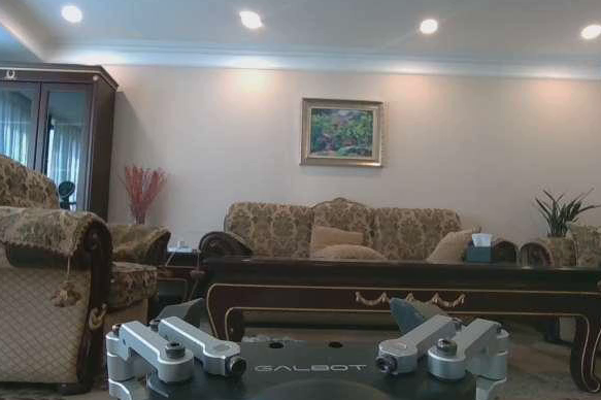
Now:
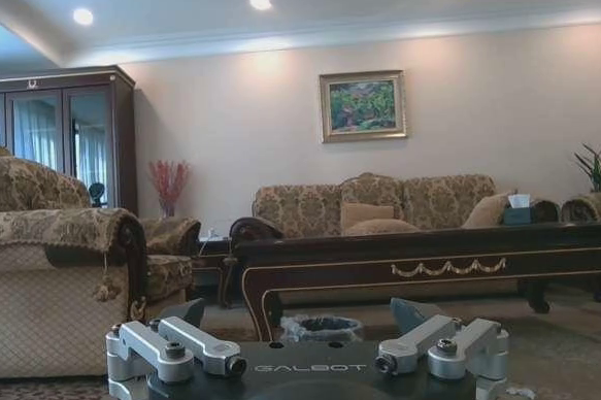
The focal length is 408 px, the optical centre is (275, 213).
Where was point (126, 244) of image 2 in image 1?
[91, 249]
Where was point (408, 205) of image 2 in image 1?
[377, 233]
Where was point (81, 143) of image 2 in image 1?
[56, 140]
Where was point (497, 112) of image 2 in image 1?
[468, 152]
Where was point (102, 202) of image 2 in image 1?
[70, 202]
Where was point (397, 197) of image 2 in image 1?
[367, 224]
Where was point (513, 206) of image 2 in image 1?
[476, 244]
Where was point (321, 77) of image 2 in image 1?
[304, 100]
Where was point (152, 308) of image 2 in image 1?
[111, 317]
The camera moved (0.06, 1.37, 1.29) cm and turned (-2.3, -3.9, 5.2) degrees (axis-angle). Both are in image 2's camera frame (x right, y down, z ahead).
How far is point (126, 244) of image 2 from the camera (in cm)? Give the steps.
In image 1: (91, 249)
Lens distortion: small
With the camera's turn undone = (91, 249) rotated by (2.3, 3.9, -5.2) degrees = (127, 247)
Disparity in y = 247 − 244 = 3 px, too small to triangulate
Estimated depth ≈ 153.9 cm
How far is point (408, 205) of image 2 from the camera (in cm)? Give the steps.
In image 1: (377, 233)
Lens distortion: small
With the camera's turn undone = (377, 233) rotated by (2.3, 3.9, -5.2) degrees = (408, 206)
Disparity in y = 206 − 205 = 1 px, too small to triangulate
Estimated depth ≈ 346.1 cm
